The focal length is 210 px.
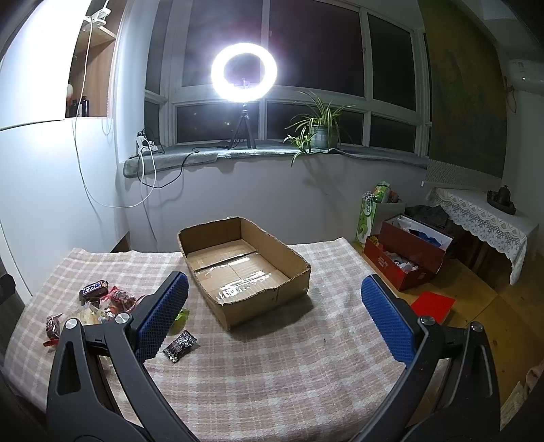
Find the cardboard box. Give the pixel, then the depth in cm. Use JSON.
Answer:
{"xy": [265, 302], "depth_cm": 28.4}

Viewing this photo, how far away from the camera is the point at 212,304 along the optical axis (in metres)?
0.267

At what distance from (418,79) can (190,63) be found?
6.917ft

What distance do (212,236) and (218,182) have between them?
0.372 metres

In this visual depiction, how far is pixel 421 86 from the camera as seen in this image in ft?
4.637

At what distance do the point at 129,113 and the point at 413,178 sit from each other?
1.472 m

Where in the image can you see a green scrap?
(182,314)

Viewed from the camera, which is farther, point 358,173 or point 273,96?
point 273,96

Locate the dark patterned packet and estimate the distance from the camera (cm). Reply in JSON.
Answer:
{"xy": [181, 345], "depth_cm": 22.5}

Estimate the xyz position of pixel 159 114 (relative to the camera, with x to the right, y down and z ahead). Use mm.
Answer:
(-810, -719, 1217)

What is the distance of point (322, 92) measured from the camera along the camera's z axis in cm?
140.0

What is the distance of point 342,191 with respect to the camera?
0.905m

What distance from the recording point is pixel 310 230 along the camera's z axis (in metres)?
0.949

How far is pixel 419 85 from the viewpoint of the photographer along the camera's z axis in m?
1.418

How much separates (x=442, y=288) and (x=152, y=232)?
1280 mm

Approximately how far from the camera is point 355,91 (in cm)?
143.6

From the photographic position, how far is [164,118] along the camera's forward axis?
49.42 inches

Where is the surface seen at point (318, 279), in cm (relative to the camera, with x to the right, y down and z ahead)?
(8.8, 12.6, 39.0)

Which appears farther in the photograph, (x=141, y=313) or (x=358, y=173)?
(x=358, y=173)

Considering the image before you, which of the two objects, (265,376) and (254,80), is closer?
(265,376)
